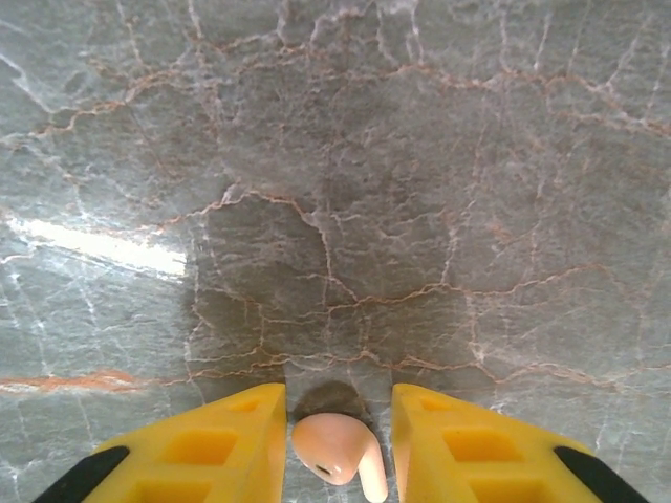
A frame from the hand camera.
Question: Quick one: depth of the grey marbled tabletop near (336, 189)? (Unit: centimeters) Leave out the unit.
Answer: 7.4

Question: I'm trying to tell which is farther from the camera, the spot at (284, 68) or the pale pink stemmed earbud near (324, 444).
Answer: pale pink stemmed earbud near (324, 444)

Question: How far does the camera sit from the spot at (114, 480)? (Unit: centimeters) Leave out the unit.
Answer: 5.6

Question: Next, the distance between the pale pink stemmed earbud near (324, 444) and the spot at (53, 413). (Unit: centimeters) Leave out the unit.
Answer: 6.0

